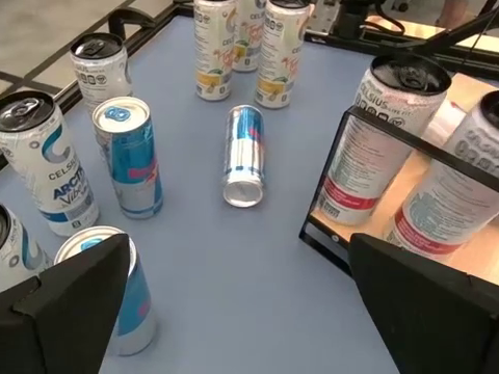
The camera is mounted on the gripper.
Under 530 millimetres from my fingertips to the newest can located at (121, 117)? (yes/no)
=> Yes
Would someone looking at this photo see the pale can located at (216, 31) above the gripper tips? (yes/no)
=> Yes.
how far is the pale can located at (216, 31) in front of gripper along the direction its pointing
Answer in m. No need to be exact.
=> About 0.39 metres, forward only.
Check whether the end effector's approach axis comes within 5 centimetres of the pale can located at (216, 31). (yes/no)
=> No
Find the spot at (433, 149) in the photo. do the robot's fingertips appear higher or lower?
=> In the photo, the robot's fingertips appear lower than the spot at (433, 149).
